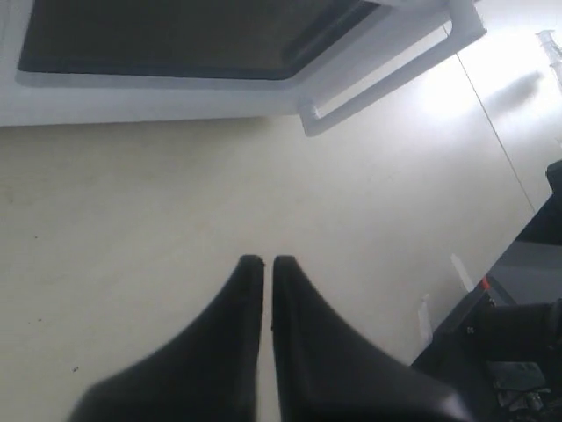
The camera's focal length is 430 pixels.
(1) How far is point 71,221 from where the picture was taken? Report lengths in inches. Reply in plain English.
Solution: Point 71,221 lies at roughly 13.3 in from the camera.
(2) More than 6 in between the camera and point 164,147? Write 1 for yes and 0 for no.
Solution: 1
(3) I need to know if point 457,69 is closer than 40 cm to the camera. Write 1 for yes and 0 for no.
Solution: 0
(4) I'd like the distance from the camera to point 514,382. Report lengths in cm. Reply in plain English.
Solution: Looking through the camera, point 514,382 is about 52.9 cm away.
